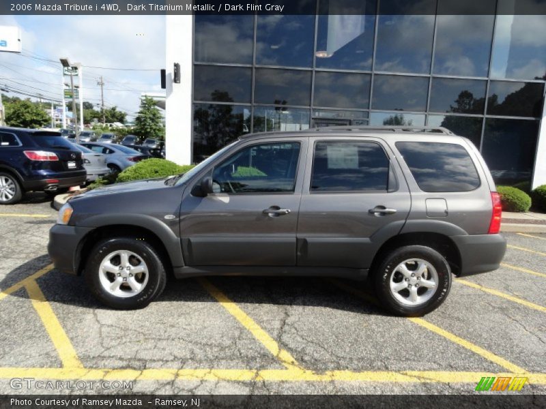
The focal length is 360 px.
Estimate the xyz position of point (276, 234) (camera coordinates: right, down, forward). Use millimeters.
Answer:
(36, 287, 3445)

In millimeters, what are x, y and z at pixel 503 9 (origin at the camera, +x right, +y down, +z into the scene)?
(6802, -5774, 10758)

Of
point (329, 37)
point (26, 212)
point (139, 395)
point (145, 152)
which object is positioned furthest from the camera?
point (145, 152)

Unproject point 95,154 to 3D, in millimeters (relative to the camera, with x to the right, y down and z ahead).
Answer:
(-5435, -1539, 11180)

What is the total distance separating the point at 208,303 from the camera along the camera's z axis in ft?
12.4

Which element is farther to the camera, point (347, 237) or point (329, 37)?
point (329, 37)

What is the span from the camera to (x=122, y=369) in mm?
2654

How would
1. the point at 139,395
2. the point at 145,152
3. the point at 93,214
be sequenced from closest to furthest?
the point at 139,395 → the point at 93,214 → the point at 145,152

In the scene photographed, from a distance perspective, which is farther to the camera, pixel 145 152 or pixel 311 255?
pixel 145 152

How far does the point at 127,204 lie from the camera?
341 centimetres

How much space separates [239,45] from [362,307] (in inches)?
363

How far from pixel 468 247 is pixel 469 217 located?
0.29 meters

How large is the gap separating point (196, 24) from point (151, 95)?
1692cm

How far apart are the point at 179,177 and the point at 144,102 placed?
90.8 ft

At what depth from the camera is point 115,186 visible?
3.93 m

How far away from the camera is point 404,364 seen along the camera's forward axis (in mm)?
2809

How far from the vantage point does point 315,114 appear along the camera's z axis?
1093 centimetres

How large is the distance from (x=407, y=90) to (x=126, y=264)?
1014 centimetres

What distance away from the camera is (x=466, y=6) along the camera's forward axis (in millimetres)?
10703

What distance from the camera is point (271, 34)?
10.7 meters

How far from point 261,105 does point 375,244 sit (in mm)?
8252

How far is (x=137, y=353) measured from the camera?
9.36 ft

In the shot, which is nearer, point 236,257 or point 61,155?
point 236,257
